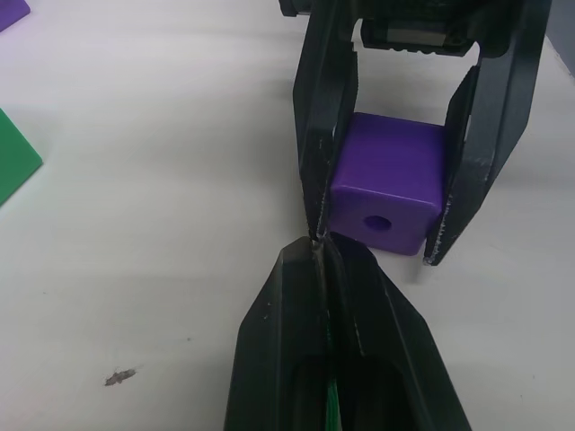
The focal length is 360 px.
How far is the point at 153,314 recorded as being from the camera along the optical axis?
105 millimetres

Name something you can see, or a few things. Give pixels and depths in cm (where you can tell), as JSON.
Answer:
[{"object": "green lace", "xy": [332, 405]}, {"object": "purple block", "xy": [393, 190], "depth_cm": 8.9}]

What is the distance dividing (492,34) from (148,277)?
0.119m

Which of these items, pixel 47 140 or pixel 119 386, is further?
pixel 47 140

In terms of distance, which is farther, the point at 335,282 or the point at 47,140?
the point at 47,140

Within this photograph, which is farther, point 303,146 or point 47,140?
point 47,140

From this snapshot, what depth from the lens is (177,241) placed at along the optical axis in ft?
0.385

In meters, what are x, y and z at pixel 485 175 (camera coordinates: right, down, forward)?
(0.048, -0.010, 0.085)

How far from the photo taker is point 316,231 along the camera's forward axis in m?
0.102

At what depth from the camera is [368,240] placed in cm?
10.8

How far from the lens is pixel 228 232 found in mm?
118

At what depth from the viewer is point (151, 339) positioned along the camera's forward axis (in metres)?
0.101

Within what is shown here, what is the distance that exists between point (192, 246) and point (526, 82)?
0.104 m

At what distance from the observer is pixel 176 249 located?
0.116 meters

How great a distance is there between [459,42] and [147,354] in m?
0.129

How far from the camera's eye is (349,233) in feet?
0.355

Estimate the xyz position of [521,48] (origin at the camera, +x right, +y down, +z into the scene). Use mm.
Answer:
(56, -40, 84)

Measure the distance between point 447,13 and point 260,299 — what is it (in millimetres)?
94
